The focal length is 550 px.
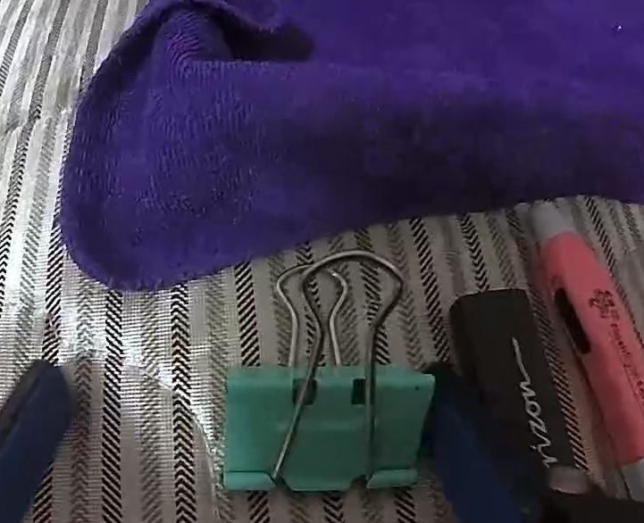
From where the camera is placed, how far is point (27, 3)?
18.0cm

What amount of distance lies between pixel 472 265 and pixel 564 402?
4.5cm

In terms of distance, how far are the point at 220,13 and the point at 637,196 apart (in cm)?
14.4

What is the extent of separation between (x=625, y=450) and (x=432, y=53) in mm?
140

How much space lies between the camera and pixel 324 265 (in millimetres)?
139

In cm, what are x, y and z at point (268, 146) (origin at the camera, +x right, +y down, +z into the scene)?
(-1.2, -2.6, 12.3)

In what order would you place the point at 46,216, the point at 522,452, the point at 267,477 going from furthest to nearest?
1. the point at 46,216
2. the point at 267,477
3. the point at 522,452

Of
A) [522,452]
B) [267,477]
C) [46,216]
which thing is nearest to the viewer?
[522,452]

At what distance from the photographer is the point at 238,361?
12.3 centimetres

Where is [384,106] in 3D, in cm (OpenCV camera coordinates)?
(1.5, -3.6, 12.4)

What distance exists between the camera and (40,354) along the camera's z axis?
0.115 meters

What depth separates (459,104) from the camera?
127mm

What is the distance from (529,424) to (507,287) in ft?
0.137

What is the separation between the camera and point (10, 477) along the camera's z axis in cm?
7.7

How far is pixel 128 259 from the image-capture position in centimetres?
12.3

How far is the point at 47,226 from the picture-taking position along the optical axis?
5.22 inches

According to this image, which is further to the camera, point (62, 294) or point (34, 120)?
point (34, 120)

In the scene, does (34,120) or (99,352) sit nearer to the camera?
(99,352)

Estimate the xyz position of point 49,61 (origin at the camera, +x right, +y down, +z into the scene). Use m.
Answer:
(-0.093, -0.069, 0.164)

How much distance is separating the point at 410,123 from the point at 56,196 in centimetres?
9.6

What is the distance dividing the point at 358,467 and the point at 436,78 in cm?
9.0

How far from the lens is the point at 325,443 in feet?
0.352
